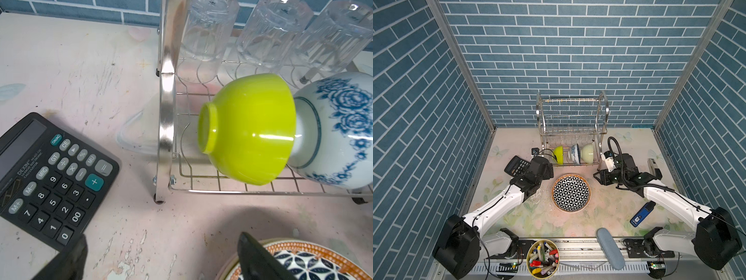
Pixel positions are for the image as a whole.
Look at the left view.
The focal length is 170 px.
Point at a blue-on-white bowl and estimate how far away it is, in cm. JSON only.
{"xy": [350, 128], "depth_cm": 14.5}
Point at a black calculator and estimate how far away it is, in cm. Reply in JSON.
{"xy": [40, 176], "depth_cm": 22.2}
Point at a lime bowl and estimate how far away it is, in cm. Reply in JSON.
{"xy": [250, 128], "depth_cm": 13.7}
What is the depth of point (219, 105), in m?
0.162
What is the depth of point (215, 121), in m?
0.161
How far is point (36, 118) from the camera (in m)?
0.242
